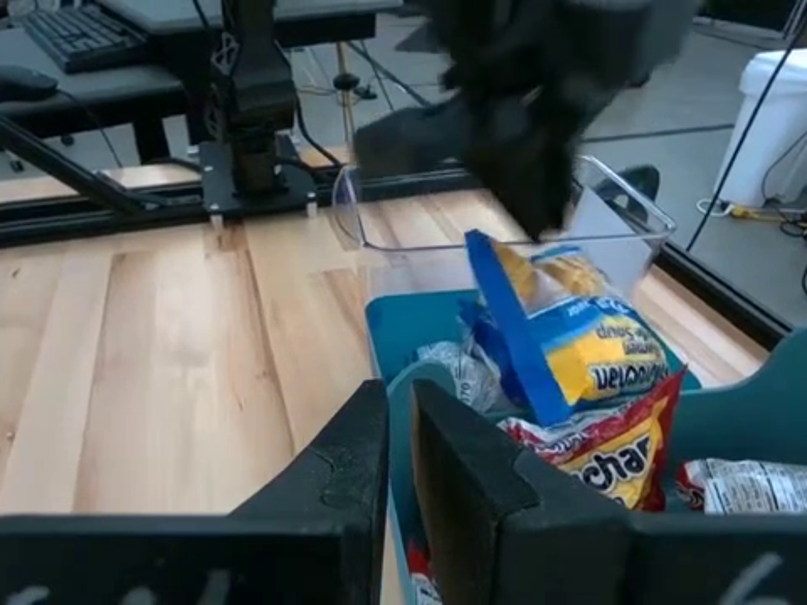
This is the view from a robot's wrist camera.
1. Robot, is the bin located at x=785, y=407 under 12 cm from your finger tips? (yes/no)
No
